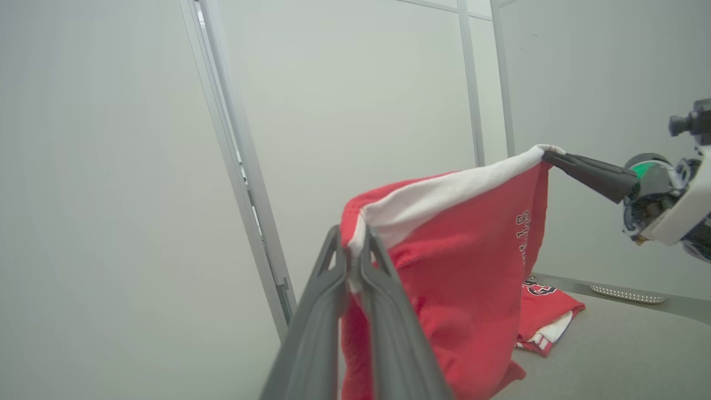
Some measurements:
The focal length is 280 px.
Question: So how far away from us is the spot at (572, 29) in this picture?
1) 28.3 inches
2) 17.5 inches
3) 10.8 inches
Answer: 1)

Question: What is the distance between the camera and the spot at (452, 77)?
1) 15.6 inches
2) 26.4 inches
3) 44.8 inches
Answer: 3)

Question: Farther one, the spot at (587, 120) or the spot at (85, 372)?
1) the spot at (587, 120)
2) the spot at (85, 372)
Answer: 1)

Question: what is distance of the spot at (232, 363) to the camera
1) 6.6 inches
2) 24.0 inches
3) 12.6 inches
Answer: 2)

